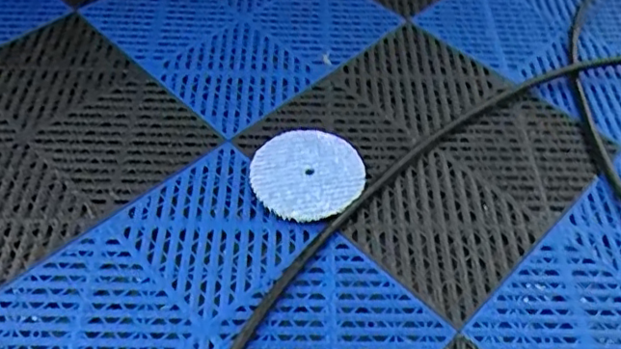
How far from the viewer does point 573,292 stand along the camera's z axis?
70.7cm

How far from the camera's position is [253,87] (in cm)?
92.5

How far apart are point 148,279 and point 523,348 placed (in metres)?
0.43

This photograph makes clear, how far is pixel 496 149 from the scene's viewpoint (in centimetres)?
84.8

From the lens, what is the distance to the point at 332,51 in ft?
3.15

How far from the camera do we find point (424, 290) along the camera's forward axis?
703 millimetres

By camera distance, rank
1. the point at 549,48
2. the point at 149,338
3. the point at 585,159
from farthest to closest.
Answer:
the point at 549,48 → the point at 585,159 → the point at 149,338

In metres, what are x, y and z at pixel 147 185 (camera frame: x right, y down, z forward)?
(-0.217, 0.015, 0.792)

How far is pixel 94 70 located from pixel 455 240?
0.61 metres

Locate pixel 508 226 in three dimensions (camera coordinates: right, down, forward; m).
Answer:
(0.253, 0.066, 0.764)

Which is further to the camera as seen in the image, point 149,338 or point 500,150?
point 500,150

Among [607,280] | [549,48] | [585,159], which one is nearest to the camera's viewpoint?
[607,280]

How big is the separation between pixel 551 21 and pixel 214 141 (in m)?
0.63

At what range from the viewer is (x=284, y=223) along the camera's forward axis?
74.9 cm

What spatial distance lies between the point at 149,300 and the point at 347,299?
22.7cm

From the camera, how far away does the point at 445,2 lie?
106.6 centimetres

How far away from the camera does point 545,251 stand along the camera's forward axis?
0.74 m

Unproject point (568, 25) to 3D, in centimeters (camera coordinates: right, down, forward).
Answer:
(44.6, -25.8, 103.5)

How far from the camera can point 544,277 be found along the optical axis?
2.355 feet

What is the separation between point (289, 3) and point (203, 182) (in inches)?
15.91

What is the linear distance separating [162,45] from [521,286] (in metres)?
0.65

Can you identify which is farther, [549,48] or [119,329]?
[549,48]

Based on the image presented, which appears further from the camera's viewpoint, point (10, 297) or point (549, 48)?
point (549, 48)
